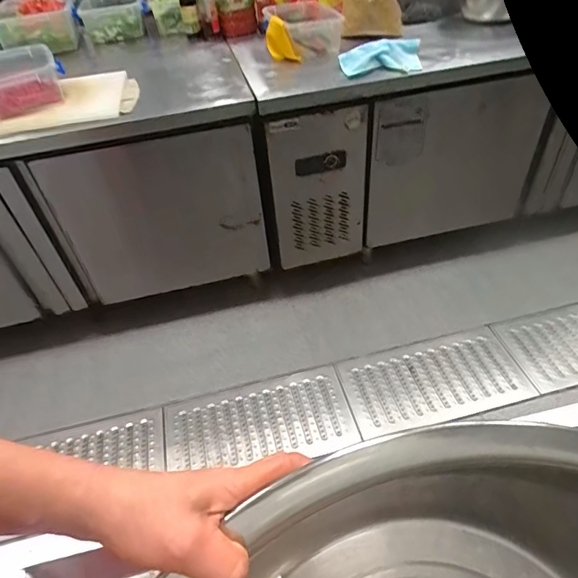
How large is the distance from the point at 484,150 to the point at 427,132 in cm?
26.8

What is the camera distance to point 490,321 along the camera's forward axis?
1.661 metres

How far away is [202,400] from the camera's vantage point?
1475 millimetres

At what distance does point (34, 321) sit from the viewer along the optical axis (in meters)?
1.652

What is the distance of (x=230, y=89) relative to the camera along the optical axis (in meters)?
1.282

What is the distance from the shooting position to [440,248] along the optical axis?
1.798 metres

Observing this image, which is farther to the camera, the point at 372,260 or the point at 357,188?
the point at 372,260

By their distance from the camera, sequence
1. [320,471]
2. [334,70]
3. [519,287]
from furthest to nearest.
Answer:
[519,287]
[334,70]
[320,471]

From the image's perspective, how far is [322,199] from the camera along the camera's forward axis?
1521mm

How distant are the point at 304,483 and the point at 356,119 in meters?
1.235

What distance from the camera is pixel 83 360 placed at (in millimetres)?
1790

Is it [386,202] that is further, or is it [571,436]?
[386,202]

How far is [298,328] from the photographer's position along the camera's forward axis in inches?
68.14

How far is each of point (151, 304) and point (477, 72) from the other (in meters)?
1.396

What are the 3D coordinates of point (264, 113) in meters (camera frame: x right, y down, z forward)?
(-0.070, -0.503, 1.245)

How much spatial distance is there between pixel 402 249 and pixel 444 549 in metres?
1.478

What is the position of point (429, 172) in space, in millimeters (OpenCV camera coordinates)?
(496, -413, 1534)

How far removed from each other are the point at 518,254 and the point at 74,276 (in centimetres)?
169.5

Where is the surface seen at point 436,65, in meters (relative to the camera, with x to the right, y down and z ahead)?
(0.442, -0.671, 1.306)

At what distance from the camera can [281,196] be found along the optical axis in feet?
4.914

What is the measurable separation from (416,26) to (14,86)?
132.7 centimetres

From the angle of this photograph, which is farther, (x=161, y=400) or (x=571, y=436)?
(x=161, y=400)

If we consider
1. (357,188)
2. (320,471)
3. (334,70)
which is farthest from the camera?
(357,188)
